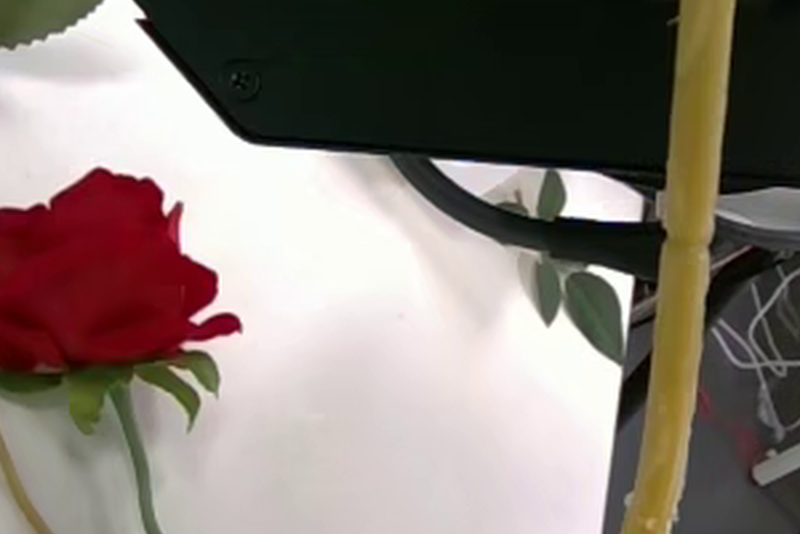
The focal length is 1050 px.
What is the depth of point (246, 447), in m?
0.417
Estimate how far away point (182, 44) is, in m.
0.108
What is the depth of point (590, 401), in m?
0.678
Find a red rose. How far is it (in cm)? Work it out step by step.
Location: (105, 271)
Edges: (56, 195), (115, 364)
Span in pixels = sqrt((115 - 56)^2 + (364 - 195)^2) = 179 px
True span ≈ 5.7 cm
Depth = focal length * true span / span in pixels = 1050 * 5.7 / 179 = 33.4 cm
